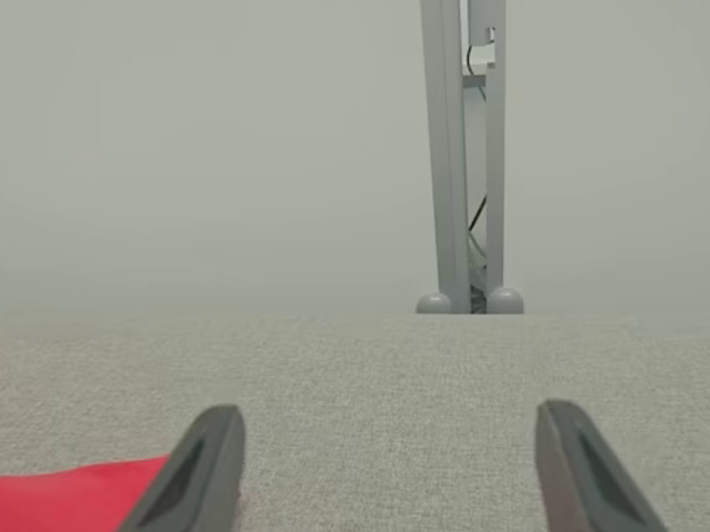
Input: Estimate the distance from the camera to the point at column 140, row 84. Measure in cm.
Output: 76.0 centimetres
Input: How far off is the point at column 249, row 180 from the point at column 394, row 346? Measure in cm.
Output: 38.6 centimetres
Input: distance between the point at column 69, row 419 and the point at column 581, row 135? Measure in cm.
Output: 53.2 centimetres
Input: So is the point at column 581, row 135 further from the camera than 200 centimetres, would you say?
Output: No
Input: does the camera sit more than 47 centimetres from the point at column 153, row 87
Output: Yes
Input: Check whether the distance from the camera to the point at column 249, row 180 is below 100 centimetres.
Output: Yes
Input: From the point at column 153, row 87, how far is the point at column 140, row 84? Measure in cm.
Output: 1.4 centimetres
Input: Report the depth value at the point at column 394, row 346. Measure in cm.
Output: 44.5 centimetres
